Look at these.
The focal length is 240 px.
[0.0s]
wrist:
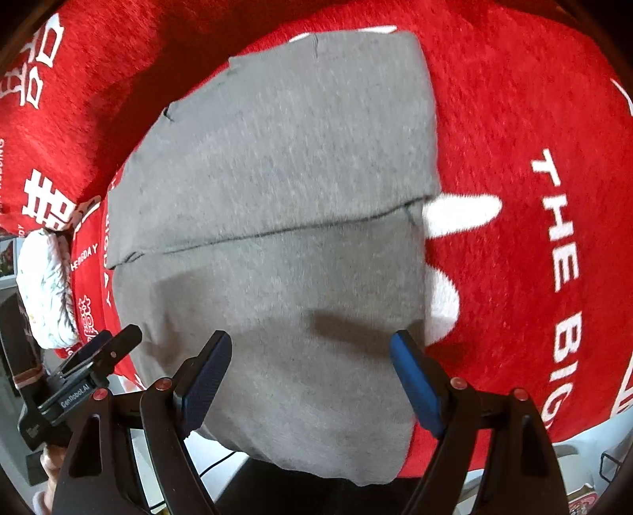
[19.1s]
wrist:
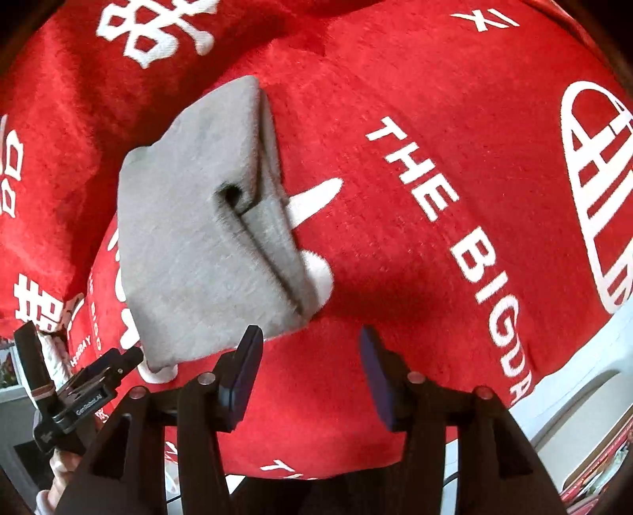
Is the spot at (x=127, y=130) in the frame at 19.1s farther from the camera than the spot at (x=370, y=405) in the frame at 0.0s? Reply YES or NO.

YES

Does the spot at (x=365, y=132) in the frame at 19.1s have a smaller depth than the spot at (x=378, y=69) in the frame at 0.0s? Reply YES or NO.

NO

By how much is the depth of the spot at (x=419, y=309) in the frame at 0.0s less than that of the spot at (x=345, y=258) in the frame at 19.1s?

6.9cm

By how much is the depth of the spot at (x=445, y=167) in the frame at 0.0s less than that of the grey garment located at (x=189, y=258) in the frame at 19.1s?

7.3cm

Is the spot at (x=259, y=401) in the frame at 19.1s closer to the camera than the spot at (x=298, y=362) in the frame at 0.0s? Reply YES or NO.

NO

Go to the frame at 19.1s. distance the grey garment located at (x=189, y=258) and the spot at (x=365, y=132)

Roughly 18.4cm

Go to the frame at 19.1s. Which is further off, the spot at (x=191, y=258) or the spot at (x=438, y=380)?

The spot at (x=191, y=258)

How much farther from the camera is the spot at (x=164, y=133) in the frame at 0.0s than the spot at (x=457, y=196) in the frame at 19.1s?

5.9cm

